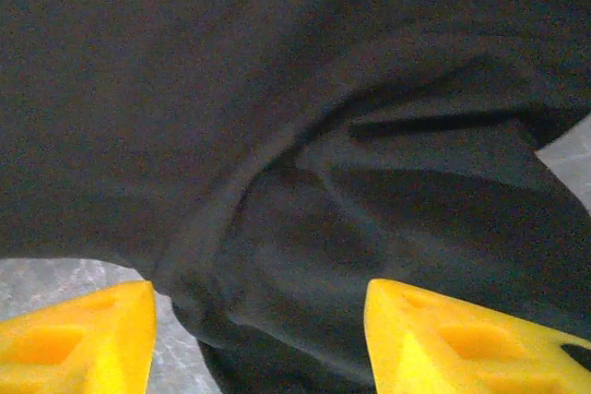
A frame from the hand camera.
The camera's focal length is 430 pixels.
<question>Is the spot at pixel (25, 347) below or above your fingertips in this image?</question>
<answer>below</answer>
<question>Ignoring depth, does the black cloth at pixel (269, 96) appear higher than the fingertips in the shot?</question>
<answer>yes</answer>
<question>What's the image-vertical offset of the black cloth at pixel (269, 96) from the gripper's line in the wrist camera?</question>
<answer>up by 16 mm</answer>
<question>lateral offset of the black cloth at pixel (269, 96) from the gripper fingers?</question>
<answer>right by 4 mm</answer>
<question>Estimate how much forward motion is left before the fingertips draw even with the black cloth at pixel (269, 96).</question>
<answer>85 mm</answer>
